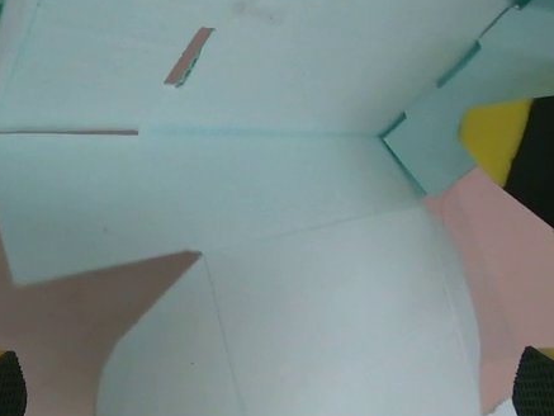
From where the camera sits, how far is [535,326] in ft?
1.642

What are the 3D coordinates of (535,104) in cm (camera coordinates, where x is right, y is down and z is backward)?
(9.6, -3.8, -18.6)

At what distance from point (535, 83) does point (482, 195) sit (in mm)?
333

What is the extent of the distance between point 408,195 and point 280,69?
0.114m

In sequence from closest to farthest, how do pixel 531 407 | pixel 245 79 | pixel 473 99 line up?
pixel 531 407 → pixel 245 79 → pixel 473 99

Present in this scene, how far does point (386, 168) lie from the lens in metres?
0.236

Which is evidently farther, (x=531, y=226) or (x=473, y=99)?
(x=531, y=226)

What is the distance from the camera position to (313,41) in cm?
15.1

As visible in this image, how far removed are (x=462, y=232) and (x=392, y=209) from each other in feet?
0.844

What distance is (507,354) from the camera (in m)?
0.441

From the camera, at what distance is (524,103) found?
0.617 feet

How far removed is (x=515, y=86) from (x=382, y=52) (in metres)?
0.067

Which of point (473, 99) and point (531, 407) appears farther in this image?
point (473, 99)

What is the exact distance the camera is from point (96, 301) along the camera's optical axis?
0.208 meters

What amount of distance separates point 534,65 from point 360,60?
7.9 cm

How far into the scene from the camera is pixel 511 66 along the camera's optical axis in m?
0.206

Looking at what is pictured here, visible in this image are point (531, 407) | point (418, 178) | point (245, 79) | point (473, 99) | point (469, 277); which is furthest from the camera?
point (469, 277)

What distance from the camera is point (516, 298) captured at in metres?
0.488

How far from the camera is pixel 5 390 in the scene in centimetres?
8.9

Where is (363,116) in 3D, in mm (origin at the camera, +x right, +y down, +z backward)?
(37, -40, -214)

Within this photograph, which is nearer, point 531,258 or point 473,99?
point 473,99

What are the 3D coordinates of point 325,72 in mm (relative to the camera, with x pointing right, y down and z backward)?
(16, -46, -170)

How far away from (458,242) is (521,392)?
1.206ft
